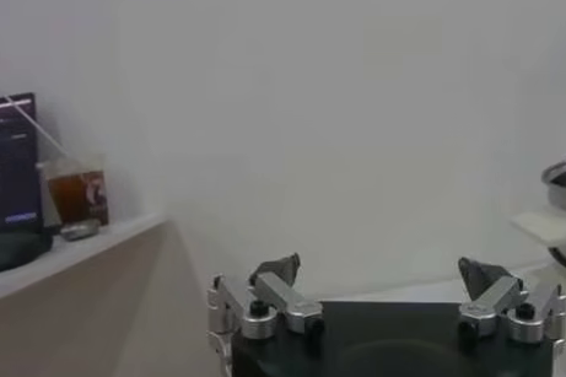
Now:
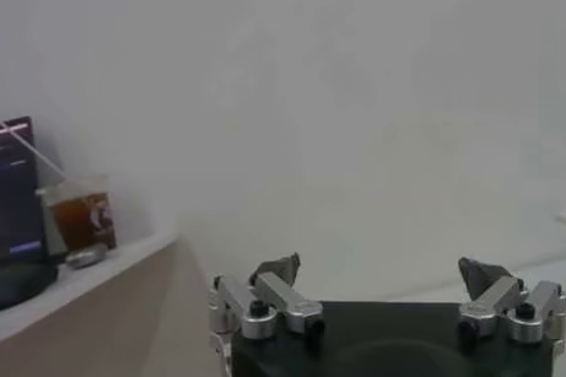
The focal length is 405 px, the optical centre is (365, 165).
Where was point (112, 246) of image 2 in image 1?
[105, 222]
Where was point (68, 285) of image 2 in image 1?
[60, 255]
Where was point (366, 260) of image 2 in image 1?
[346, 254]
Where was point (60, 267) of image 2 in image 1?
[55, 237]
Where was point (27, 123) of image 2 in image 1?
[31, 99]
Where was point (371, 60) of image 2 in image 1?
[364, 64]
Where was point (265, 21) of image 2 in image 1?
[266, 19]
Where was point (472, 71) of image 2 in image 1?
[459, 82]
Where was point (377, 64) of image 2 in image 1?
[369, 68]
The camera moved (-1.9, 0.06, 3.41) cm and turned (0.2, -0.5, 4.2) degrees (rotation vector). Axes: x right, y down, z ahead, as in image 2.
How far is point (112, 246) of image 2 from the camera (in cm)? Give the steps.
Same point in image 1: (105, 222)
Lens distortion: small
Corrected for the turn = (105, 222) rotated by (-0.2, 0.5, -4.2) degrees = (115, 242)
Parallax in y = 242 - 246 = -4 px, too small to triangulate
Depth by eye ≈ 66.7 cm
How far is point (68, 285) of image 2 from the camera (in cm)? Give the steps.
Same point in image 1: (60, 255)
Lens distortion: small
Corrected for the turn = (60, 255) rotated by (-0.2, 0.5, -4.2) degrees = (73, 278)
Parallax in y = 278 - 285 = -7 px, too small to triangulate
Depth by eye ≈ 49.4 cm
